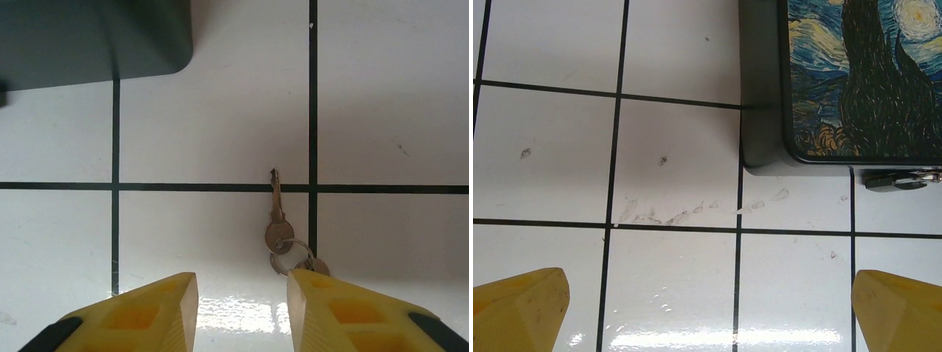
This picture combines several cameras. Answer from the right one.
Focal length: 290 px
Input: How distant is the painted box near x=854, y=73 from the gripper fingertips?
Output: 14.1 cm.
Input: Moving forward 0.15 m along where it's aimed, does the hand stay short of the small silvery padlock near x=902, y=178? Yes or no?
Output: No.
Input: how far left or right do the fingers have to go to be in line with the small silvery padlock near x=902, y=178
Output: Right 14.1 cm.
